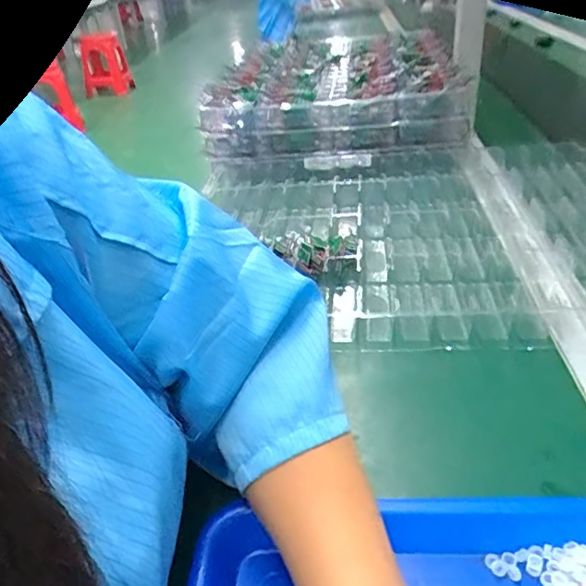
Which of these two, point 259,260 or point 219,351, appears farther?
point 259,260

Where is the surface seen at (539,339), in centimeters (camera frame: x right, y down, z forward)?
(20.6, 3.9, 43.6)

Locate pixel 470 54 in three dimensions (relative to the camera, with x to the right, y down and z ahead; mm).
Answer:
(252, -339, 740)

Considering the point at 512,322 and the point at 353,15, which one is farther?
the point at 353,15

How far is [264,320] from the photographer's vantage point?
28.5cm

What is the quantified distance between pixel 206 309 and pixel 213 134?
60.0 centimetres

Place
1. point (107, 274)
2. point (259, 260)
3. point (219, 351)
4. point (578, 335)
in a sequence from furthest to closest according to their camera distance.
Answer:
point (578, 335) > point (259, 260) > point (219, 351) > point (107, 274)

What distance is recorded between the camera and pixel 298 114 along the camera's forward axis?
78.9 centimetres

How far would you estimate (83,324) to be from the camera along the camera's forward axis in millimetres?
235

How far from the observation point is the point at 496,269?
49.4 cm

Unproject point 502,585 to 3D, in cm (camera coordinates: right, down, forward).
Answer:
(11.2, 15.6, 27.8)

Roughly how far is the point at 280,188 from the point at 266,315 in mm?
442

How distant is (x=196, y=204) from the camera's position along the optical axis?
301 millimetres

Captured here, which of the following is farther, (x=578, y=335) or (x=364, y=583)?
(x=578, y=335)

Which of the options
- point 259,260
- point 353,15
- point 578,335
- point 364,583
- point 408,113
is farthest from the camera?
point 353,15

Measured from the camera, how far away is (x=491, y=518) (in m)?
0.29

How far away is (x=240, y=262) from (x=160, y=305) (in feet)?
0.19

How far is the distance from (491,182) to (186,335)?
0.56 meters

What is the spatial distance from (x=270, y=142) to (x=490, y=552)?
0.63 meters

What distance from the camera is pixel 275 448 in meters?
0.27

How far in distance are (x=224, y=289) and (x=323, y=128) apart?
539 mm

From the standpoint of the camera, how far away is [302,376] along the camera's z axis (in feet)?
0.93

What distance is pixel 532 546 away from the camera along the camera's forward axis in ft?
0.93
